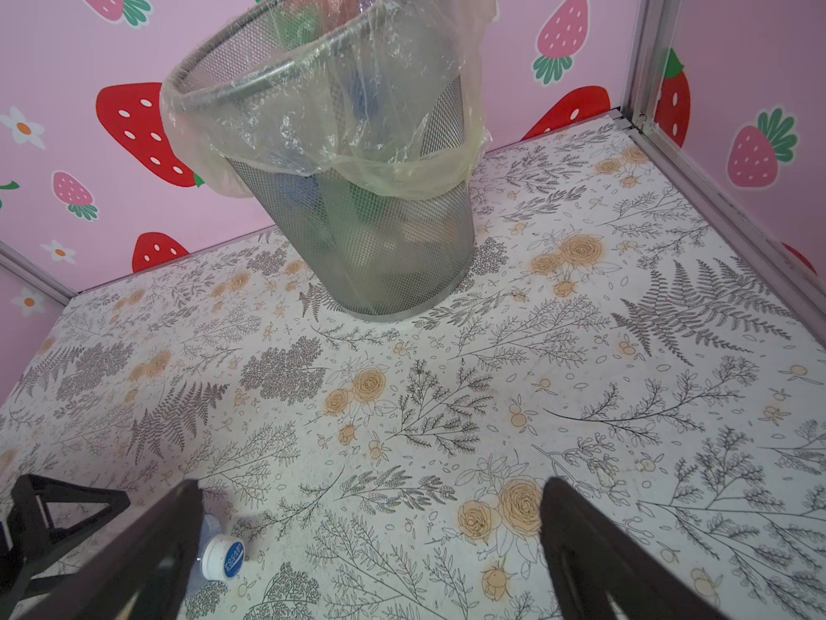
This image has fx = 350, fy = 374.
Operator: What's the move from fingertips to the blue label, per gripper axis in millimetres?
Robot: 123 millimetres left, 237 millimetres down, 117 millimetres forward.
